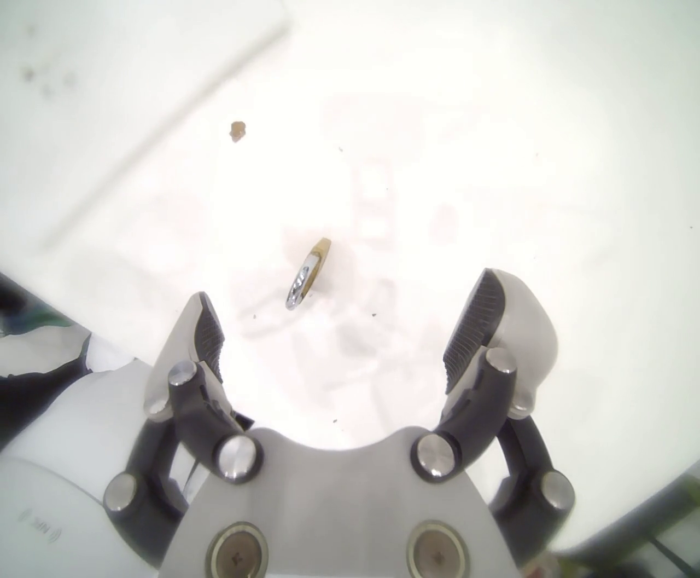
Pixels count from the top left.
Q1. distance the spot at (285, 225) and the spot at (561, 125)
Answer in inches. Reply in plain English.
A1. Close to 8.0 inches.

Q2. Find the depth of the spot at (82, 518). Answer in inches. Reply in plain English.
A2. About 8.3 inches.

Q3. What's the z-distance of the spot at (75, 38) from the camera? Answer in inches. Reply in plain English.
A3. The depth is 6.6 inches.

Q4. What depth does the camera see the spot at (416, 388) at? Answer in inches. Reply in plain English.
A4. It's roughly 9.4 inches from the lens.

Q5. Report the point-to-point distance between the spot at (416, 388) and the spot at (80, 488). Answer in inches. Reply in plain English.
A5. Close to 13.1 inches.

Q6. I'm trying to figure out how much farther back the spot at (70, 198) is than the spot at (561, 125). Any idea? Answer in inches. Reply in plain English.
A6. The gap is 1.9 inches.

